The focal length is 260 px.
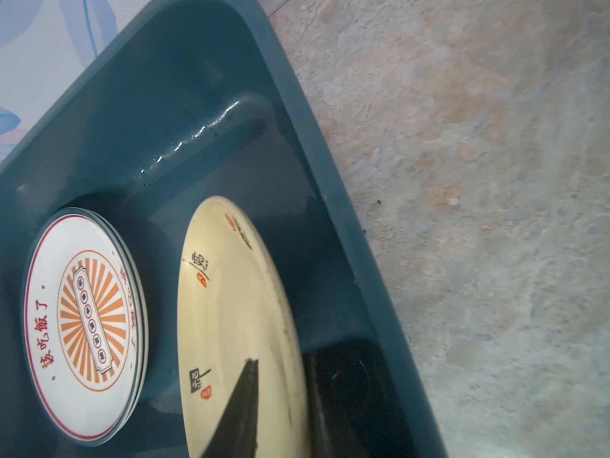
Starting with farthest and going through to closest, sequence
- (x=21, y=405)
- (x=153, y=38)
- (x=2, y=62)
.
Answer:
(x=21, y=405) > (x=2, y=62) > (x=153, y=38)

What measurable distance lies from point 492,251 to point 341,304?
0.08m

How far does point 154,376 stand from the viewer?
198mm

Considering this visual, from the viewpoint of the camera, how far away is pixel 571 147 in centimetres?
13.2

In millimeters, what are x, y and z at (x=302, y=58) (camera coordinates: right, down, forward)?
(-2, -105, 170)

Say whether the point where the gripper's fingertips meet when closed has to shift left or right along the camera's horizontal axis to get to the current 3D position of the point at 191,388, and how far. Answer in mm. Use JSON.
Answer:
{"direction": "left", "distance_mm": 62}

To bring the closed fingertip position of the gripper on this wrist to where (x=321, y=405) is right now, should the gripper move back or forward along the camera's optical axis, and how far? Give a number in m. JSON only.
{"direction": "back", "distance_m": 0.024}

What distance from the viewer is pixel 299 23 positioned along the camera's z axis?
0.17 m

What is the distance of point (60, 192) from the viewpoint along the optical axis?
19.1cm

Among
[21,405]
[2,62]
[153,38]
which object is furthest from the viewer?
[21,405]

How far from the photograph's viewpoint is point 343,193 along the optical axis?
90mm

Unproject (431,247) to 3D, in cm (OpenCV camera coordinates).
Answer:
(6.7, 0.9, 14.7)

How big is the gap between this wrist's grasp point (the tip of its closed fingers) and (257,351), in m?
0.03

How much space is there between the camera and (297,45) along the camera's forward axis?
17.1 centimetres

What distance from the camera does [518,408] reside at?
13.6cm

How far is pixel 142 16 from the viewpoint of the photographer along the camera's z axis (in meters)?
0.12

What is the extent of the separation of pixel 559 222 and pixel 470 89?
0.238 ft

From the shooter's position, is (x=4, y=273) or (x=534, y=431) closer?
(x=534, y=431)

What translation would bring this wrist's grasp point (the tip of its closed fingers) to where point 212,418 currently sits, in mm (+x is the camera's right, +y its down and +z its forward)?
(-44, 53, 50)

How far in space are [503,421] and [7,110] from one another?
1.290 ft

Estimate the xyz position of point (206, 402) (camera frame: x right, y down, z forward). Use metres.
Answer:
(-0.060, 0.098, 0.150)

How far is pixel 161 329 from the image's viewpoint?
0.20m

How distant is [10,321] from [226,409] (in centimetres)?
31.3

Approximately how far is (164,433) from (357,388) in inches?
6.45

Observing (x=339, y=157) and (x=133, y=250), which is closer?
(x=339, y=157)

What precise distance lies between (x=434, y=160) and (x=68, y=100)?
21.2 centimetres

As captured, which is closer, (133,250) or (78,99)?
(78,99)
